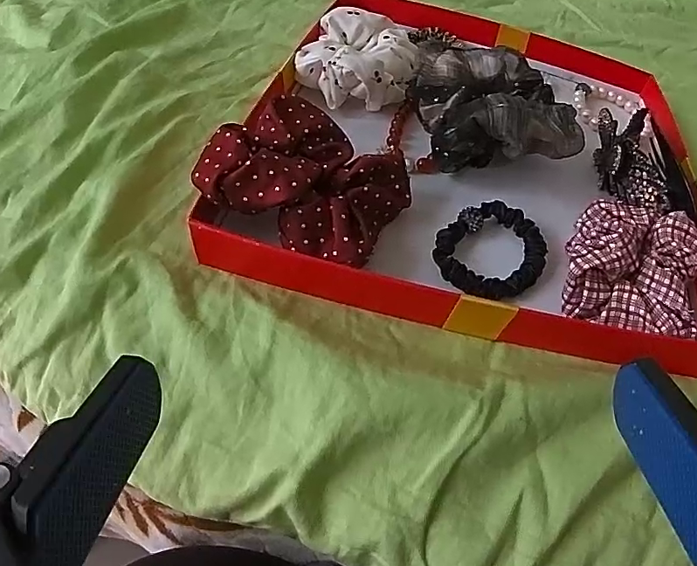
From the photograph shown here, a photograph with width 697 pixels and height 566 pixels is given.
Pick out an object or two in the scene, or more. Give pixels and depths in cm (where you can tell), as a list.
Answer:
- dark red dotted scrunchie (307, 181): 23.1 cm
- red-and-white checked scrunchie (638, 264): 23.9 cm
- small black hair tie (490, 251)
- grey gauzy scrunchie (490, 115): 24.4 cm
- white spotted scrunchie (355, 58): 28.4 cm

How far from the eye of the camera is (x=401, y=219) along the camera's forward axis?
0.896 ft

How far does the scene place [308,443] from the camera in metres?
0.196

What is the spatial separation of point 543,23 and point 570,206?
25.3 centimetres

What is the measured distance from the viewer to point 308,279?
236 millimetres

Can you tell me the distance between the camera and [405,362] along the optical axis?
0.221 m

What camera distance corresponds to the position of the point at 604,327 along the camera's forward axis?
0.211 m

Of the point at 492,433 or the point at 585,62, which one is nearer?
the point at 492,433

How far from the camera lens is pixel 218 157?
22.8cm

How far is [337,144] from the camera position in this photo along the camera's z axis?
10.38 inches

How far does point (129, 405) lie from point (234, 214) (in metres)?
0.167

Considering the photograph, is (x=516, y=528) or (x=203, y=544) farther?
(x=203, y=544)

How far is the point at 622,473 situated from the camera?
7.84 inches

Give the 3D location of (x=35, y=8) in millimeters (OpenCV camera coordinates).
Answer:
(-281, -225, 365)

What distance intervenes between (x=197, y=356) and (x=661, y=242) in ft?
0.755

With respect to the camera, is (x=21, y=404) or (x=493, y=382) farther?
(x=21, y=404)

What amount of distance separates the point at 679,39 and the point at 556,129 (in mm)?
353

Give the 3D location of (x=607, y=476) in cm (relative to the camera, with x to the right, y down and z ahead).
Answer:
(10.6, 8.5, 19.7)
